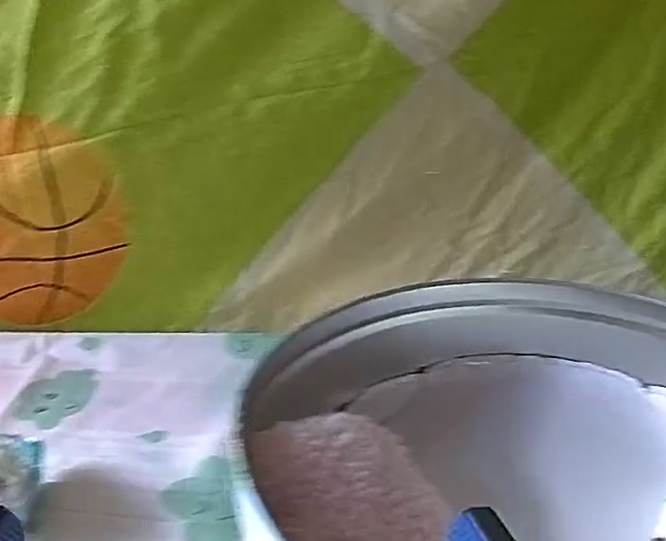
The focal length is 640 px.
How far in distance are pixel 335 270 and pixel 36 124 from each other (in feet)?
0.661

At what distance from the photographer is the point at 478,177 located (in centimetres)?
38.3

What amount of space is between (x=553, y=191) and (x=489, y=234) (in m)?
0.051

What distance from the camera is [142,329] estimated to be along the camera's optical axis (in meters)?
0.407

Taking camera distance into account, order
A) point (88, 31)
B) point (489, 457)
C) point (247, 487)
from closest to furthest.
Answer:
point (247, 487) → point (489, 457) → point (88, 31)

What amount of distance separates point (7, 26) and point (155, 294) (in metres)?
0.192

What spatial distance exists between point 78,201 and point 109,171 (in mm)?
27

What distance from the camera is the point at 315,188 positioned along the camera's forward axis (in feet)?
1.223

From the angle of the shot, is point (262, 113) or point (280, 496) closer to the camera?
point (280, 496)

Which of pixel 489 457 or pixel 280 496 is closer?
pixel 280 496

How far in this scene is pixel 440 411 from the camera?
1.023ft

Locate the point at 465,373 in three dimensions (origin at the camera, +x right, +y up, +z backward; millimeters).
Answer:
(73, -54, -335)

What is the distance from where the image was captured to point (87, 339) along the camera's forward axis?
1.282ft

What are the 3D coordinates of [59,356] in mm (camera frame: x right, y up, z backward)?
(-174, -53, -376)

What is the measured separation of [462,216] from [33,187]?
26.0 cm

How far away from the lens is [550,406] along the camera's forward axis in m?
0.315

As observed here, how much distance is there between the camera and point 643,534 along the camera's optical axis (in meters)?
0.227

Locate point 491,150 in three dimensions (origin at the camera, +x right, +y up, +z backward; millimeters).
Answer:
(98, 74, -376)

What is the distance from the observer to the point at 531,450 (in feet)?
0.935

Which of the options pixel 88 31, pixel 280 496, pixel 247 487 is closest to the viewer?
pixel 247 487

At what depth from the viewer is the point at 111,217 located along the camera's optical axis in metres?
0.359

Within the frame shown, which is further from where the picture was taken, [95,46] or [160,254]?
[160,254]
